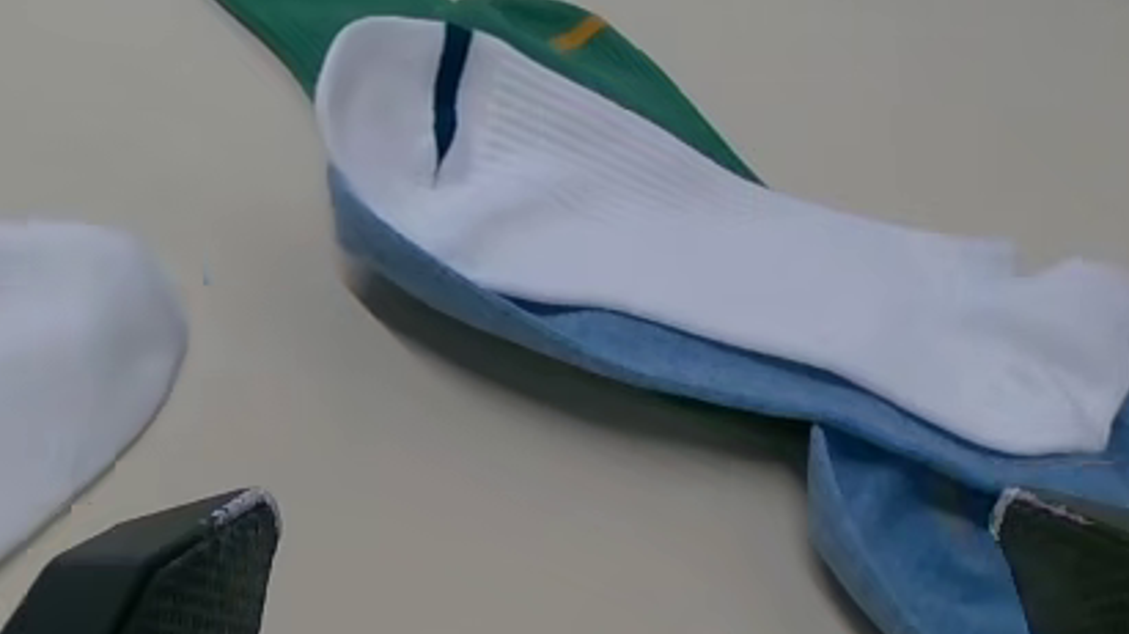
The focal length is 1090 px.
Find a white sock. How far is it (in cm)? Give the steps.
Position in the image: (564, 198)
Endpoints: (318, 99), (1122, 397)
Size in the image = √((1122 − 318)² + (397 − 99)²) = 857 px
True size ≈ 21.0 cm
Depth = focal length × true size ÷ size in the image = 1090 × 21.0 ÷ 857 = 26.7 cm
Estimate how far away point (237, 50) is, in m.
0.335
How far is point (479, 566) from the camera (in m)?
0.204
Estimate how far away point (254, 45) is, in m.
0.340
